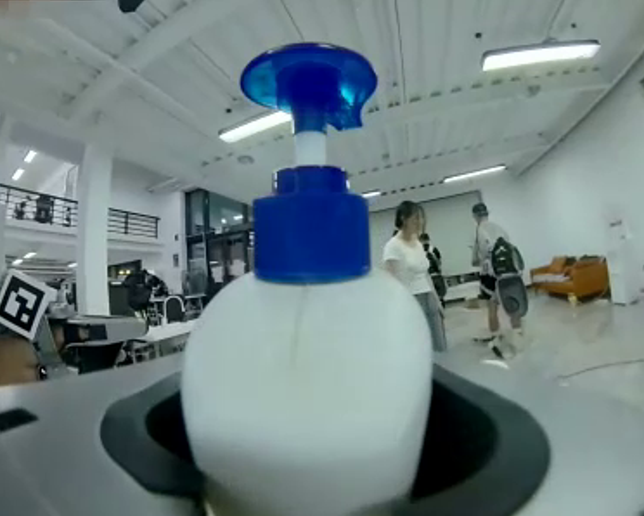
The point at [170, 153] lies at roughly 2.80 metres from the camera.
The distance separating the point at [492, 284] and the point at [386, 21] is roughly 2.69 metres.
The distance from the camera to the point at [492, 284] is 2.54 metres.
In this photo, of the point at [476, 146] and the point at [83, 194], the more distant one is the point at [476, 146].
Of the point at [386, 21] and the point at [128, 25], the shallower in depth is the point at [128, 25].
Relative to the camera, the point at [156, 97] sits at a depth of 1.83 metres.
